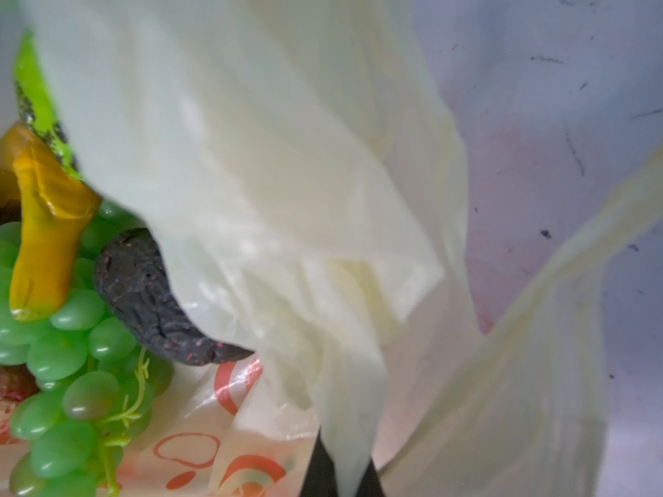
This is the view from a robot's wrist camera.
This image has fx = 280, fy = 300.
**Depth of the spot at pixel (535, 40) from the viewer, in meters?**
Close to 0.116 m.

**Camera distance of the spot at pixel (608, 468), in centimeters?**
Around 9.8 cm.

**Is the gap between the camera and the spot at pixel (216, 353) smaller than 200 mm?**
Yep

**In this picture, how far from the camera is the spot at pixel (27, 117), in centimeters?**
The camera is 10.4 cm from the spot at pixel (27, 117).

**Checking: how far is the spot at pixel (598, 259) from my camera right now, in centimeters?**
10.4 cm.

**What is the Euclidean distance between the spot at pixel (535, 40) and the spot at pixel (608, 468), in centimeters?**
Estimated: 15.6 cm.

